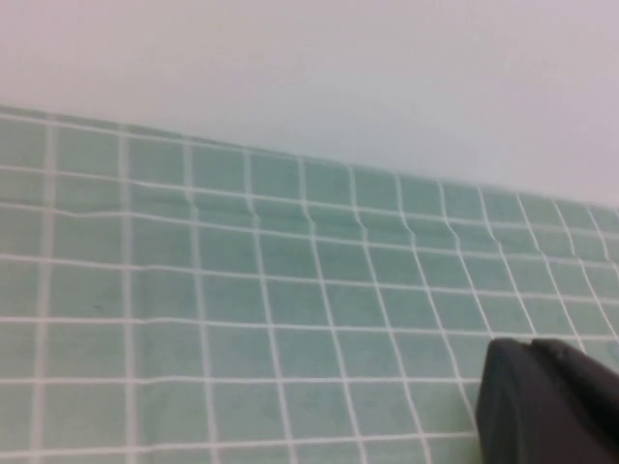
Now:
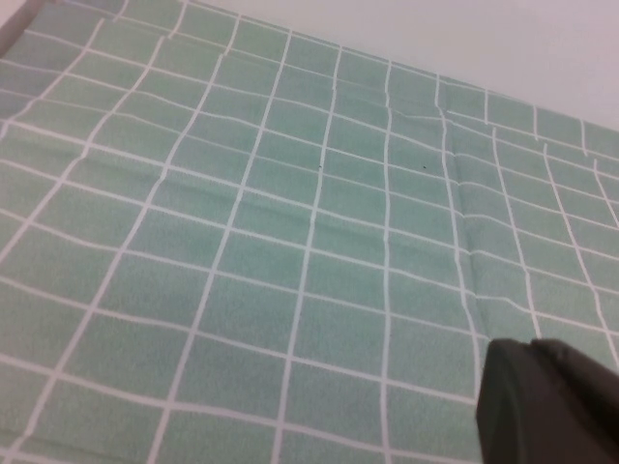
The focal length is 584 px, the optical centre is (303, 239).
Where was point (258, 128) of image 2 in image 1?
out of view
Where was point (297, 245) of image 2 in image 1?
out of view
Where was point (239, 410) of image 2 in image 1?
out of view
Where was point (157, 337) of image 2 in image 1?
out of view
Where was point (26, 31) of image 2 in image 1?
out of view
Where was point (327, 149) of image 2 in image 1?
out of view
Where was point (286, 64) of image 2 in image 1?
out of view
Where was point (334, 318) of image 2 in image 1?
out of view
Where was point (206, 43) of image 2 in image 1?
out of view
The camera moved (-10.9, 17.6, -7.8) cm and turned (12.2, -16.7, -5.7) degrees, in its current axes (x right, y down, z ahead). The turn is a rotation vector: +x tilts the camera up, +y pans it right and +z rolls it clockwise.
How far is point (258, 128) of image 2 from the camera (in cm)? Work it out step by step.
In image 1: out of view, so can't triangulate
Depth by eye ≈ 39.6 cm
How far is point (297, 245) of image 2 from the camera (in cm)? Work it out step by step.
In image 1: out of view, so can't triangulate
Depth by eye ≈ 32.8 cm
